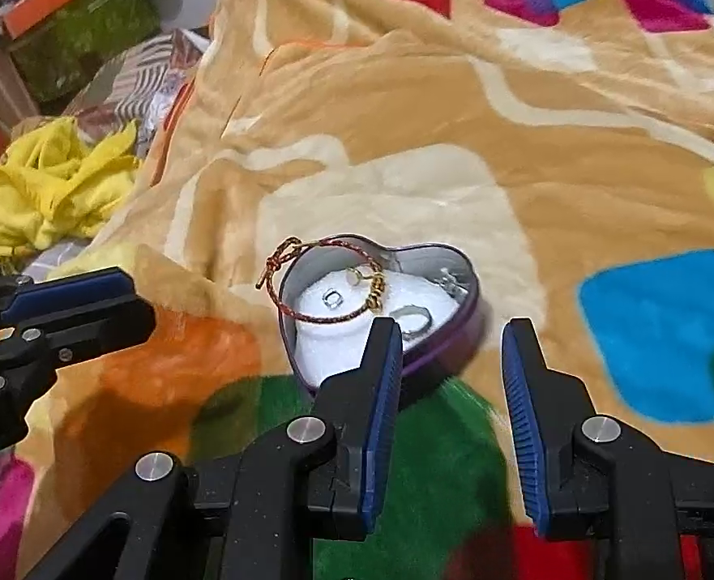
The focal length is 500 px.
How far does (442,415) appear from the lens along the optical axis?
0.709 ft

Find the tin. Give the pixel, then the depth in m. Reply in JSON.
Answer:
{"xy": [468, 304], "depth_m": 0.221}

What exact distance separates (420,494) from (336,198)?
208mm

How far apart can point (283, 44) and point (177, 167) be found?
208 mm

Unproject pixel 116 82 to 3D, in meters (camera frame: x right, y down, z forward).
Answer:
(-0.629, -0.485, 1.082)

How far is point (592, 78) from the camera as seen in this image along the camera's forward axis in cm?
47.0

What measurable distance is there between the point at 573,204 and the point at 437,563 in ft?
0.691

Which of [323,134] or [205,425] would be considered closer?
[205,425]

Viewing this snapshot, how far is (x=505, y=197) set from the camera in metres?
0.294

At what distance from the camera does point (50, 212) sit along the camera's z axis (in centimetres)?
59.3

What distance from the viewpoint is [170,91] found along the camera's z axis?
77.8 centimetres

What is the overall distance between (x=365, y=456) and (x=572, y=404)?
0.128ft

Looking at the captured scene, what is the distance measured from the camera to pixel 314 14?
0.576 meters

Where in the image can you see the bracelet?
(297, 262)

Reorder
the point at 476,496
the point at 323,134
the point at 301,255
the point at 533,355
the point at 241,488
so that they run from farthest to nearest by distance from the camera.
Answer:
the point at 323,134 → the point at 301,255 → the point at 476,496 → the point at 533,355 → the point at 241,488

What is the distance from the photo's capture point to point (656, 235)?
9.47 inches

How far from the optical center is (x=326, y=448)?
0.261ft

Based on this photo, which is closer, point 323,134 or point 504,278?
point 504,278

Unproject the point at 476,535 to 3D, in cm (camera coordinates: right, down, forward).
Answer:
(4.3, 9.9, 17.9)
